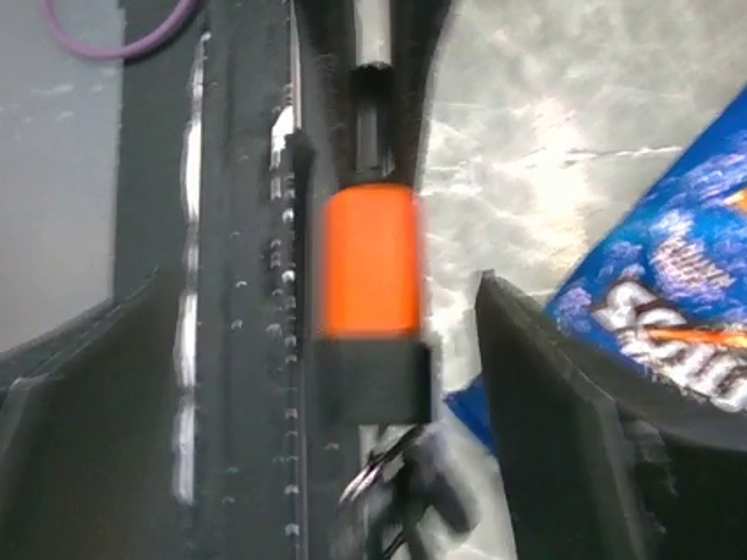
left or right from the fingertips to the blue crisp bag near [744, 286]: right
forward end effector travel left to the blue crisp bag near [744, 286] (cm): 11
